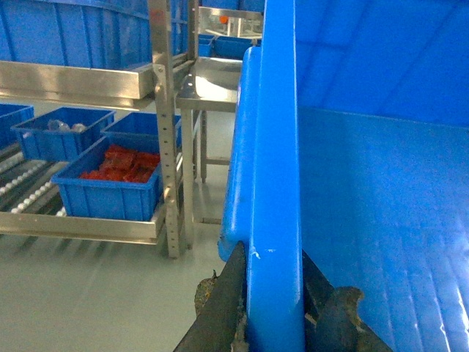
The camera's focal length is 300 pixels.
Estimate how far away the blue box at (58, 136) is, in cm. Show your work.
Physical size ~ 48.9 cm
Edges: (23, 150), (114, 116)
Size in the image = sqrt((114 - 23)**2 + (150 - 116)**2) = 97 px
Depth = focal length * physical size / size in the image = 300 * 48.9 / 97 = 151.2 cm
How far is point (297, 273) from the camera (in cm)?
8.1
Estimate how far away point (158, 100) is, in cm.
94.8
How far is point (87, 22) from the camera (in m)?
0.713
